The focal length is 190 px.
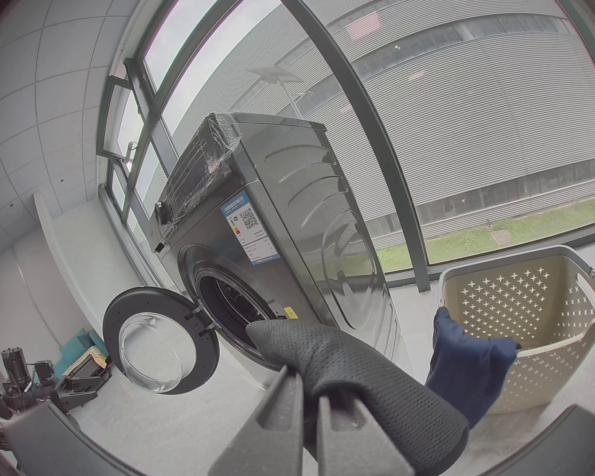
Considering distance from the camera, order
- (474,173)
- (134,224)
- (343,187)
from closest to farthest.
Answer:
(343,187)
(474,173)
(134,224)

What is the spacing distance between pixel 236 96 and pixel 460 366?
1492mm

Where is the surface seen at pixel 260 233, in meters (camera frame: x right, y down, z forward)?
(-0.053, -0.007, 0.275)

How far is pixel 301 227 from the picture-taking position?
12.56 inches

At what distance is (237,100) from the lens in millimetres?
1018

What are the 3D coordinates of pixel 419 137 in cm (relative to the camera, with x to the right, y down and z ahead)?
(52.5, -45.6, 70.2)

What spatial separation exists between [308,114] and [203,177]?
32.23 inches

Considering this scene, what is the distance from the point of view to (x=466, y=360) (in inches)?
7.87

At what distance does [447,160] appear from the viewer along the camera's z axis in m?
0.676

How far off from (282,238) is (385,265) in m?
0.920

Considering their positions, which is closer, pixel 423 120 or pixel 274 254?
pixel 274 254

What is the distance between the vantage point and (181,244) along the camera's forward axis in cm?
43.4

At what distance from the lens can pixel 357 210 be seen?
1.803ft

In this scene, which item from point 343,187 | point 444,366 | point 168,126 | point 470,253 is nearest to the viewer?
point 444,366

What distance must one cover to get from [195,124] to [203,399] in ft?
6.041

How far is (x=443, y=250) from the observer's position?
0.835m

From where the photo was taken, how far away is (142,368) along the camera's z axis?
0.499m

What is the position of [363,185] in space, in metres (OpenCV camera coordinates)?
(0.318, -0.259, 0.894)

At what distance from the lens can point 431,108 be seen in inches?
24.48

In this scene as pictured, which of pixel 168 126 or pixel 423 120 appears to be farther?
pixel 168 126

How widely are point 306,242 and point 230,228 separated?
0.417ft

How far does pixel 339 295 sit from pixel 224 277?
247 millimetres

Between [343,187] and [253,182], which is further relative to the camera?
[343,187]
